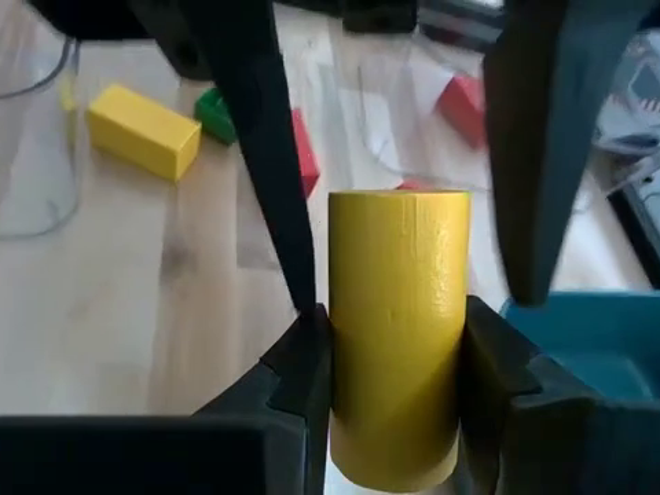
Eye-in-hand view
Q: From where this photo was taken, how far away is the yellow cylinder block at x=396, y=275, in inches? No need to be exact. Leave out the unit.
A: 3
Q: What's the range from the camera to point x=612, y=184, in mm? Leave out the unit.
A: 439
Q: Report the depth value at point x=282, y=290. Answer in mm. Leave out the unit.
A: 276
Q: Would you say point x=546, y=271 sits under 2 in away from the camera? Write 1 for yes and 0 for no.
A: 0
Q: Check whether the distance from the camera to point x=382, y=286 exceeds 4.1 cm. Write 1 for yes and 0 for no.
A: 1
